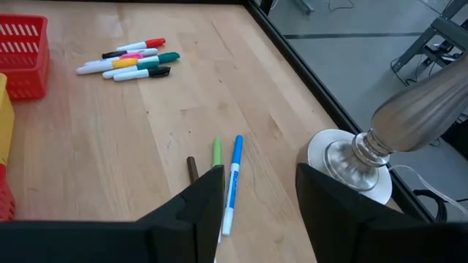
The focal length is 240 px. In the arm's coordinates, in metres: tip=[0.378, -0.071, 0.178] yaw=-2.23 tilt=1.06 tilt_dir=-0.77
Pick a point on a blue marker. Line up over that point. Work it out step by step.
Blue marker: at (234, 175)
Where the gripper would land: (213, 258)
Gap right in the image ≈ 0.020 m
Gap up in the image ≈ 0.092 m
Image right, in the arm's axes = (cos(yaw), sin(yaw)) = (cos(-2.23), sin(-2.23)) = (-0.612, -0.790)
Image up, in the arm's axes = (-sin(yaw), cos(yaw)) = (0.790, -0.612)
Move = gap right × image right + gap up × image up = 0.020 × (-0.612, -0.790) + 0.092 × (0.790, -0.612) = (0.060, -0.072) m
Goal = tip + move = (0.378, -0.071) + (0.060, -0.072) = (0.438, -0.143) m
Distance to move = √(0.060² + (-0.072)²) = 0.094 m
Already lined up (within 0.02 m)? 0.094 ≥ 0.02, so no
